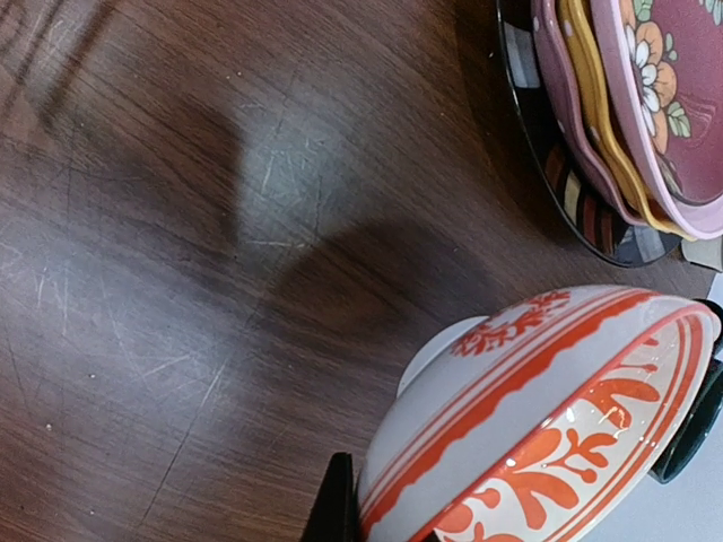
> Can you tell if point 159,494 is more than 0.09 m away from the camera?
yes
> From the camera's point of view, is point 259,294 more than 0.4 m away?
no
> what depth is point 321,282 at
0.150 m
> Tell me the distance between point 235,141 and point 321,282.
0.063 m
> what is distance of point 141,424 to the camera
0.138 m
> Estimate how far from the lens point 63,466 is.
0.128 m
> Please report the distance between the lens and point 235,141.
0.126 m
